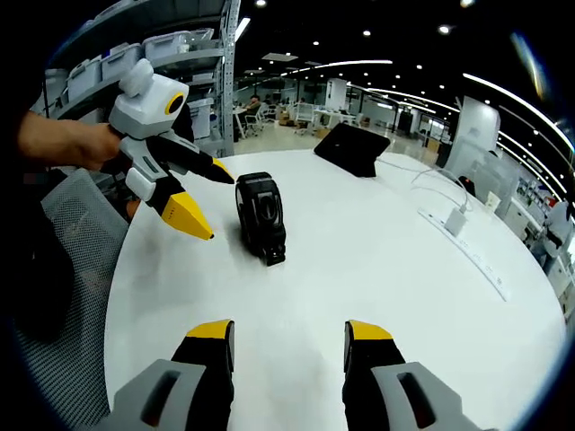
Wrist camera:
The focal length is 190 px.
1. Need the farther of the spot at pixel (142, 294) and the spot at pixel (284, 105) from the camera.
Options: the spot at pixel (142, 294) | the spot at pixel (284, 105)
the spot at pixel (284, 105)
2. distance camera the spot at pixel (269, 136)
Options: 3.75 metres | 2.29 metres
3.75 metres
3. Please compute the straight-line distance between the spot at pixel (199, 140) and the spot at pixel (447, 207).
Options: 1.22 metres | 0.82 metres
1.22 metres
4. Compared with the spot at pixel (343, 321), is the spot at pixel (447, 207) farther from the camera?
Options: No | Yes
Yes
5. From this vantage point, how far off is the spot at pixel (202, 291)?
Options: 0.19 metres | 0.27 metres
0.19 metres
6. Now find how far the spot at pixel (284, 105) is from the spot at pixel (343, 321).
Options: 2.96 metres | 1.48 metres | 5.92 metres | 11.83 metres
5.92 metres
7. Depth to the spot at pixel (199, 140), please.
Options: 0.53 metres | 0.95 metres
0.95 metres
